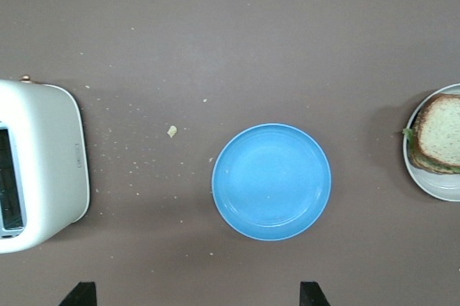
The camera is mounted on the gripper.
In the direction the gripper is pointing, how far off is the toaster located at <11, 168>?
Close to 0.292 meters.
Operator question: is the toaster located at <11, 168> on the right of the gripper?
No
